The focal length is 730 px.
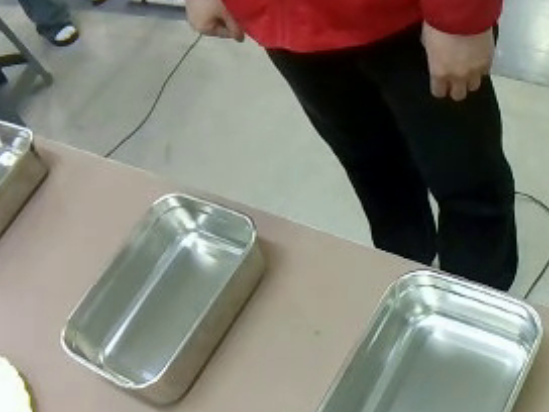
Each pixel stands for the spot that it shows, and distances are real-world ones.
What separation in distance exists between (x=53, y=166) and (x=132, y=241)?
25.1 centimetres

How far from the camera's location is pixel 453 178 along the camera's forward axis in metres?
1.151

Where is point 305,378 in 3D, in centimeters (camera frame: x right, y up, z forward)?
(2.4, -14.3, 59.8)

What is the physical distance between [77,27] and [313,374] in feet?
8.586

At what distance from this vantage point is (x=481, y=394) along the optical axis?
53.8 centimetres

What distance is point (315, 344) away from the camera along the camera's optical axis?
0.614m

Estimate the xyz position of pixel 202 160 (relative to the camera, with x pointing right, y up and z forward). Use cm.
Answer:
(-21.8, 13.8, 219.7)

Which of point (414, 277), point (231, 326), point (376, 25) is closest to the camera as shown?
point (414, 277)

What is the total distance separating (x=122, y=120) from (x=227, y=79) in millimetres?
381

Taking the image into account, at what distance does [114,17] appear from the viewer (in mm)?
2925

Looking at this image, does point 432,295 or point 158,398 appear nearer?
point 432,295

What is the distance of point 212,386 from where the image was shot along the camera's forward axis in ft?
2.043

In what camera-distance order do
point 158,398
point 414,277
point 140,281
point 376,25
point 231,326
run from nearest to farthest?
point 414,277 → point 158,398 → point 231,326 → point 140,281 → point 376,25

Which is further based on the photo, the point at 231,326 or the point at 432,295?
the point at 231,326

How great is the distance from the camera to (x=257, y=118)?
88.23 inches

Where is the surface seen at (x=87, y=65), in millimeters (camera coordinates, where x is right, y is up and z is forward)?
(-731, 548, 2753)

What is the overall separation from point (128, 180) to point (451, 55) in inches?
15.20

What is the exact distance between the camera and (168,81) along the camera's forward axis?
250.3cm

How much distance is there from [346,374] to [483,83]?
63.5 cm

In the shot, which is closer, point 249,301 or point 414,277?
point 414,277

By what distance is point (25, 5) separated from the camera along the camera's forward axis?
2.760m

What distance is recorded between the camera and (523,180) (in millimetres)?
1760

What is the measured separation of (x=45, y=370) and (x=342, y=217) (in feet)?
4.177
